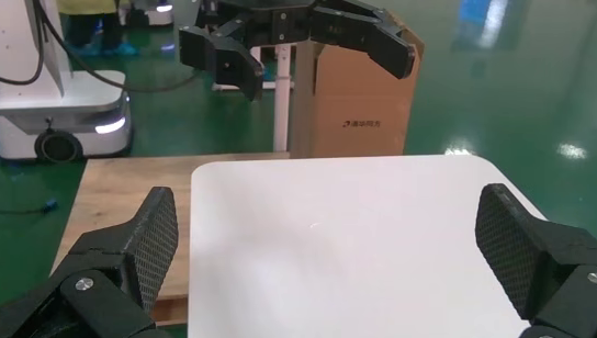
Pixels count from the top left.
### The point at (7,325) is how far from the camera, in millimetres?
~90 millimetres

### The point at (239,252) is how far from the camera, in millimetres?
~694 millimetres

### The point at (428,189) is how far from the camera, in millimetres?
~829 millimetres

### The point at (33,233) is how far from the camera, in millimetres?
~1625 millimetres

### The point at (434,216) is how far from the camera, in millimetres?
~768 millimetres

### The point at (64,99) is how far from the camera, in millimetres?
~1860 millimetres

